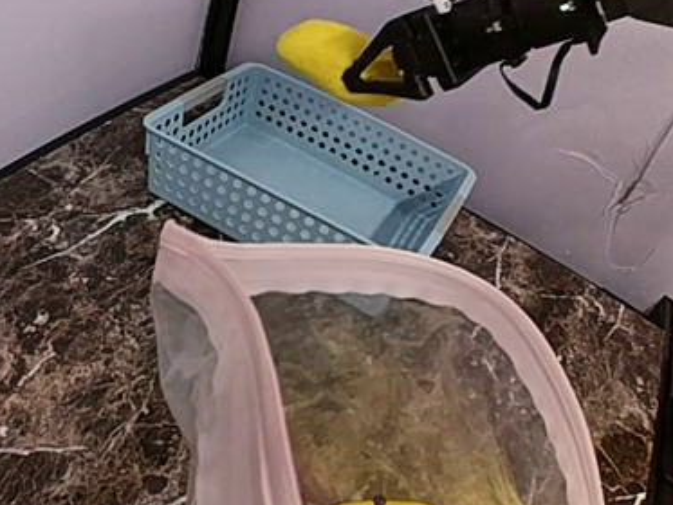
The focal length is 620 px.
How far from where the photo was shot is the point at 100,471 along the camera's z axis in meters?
0.384

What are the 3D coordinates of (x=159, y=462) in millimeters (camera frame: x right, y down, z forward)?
(-123, 147, 404)

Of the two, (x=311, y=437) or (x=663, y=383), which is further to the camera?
(x=663, y=383)

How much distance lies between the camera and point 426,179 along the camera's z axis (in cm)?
68.8

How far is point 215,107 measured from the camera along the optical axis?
67.1 cm

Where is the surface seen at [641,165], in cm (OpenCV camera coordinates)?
(37.8, -11.2, 70.3)

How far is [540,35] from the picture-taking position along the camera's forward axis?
0.422m

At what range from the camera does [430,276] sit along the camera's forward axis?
17.5 centimetres

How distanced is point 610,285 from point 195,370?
78.2 centimetres

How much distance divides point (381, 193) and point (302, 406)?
0.536 meters

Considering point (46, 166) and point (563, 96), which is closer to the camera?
point (46, 166)

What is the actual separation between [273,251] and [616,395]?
1.808 feet

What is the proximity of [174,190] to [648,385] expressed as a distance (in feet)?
1.792

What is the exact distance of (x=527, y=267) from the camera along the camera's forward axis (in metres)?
0.704

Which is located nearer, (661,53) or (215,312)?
(215,312)

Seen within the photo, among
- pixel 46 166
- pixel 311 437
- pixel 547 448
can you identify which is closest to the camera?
pixel 547 448

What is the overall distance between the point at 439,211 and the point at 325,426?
17.67 inches

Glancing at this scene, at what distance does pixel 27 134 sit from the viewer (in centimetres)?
62.2

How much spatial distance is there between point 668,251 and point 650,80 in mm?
225

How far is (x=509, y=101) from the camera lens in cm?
74.4

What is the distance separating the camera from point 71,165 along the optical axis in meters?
0.614

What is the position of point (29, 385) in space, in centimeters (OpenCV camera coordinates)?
(-22.8, 9.7, 41.4)

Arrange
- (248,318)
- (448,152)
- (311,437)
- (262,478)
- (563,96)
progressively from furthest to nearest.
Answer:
1. (448,152)
2. (563,96)
3. (311,437)
4. (248,318)
5. (262,478)
